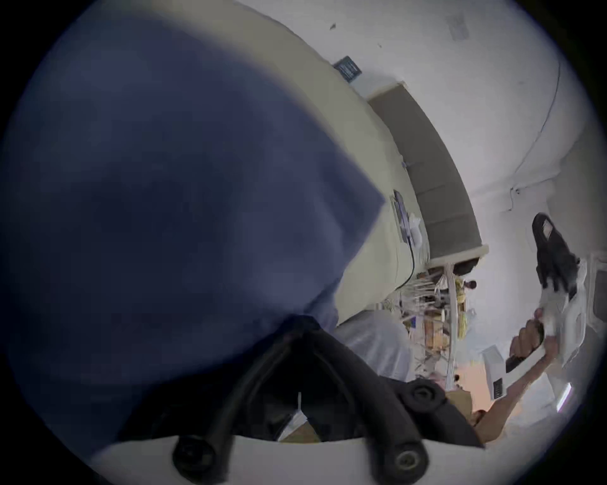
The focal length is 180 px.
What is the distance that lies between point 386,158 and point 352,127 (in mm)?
254

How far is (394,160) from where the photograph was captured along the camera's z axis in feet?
2.149

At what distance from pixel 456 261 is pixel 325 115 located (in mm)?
838

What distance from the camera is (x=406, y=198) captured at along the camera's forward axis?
632 mm

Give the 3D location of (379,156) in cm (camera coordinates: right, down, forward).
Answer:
(23.6, -27.4, 48.7)

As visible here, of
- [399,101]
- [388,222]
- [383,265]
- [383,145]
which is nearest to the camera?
[383,265]

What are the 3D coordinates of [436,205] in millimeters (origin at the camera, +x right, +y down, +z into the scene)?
(636, -183, 698)

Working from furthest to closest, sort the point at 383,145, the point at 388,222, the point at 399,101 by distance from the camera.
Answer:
the point at 399,101, the point at 383,145, the point at 388,222

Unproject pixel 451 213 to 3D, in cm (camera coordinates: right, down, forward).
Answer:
(69.5, -13.9, 64.9)

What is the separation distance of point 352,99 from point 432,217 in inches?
24.91

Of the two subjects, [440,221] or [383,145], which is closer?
[383,145]

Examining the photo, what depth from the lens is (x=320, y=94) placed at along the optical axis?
27.7 centimetres

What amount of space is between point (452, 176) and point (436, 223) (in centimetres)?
25.9

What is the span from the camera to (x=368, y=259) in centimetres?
29.1

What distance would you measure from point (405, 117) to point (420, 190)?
0.482 m

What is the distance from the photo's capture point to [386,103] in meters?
0.845

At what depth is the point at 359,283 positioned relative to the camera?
0.861ft

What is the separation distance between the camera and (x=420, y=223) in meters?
0.695

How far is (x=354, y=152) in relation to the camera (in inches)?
12.56

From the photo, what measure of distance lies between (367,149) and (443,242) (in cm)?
61.7

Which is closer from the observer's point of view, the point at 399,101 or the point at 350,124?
the point at 350,124

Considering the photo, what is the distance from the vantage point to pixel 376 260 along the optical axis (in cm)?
31.6

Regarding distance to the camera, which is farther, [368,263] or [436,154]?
[436,154]
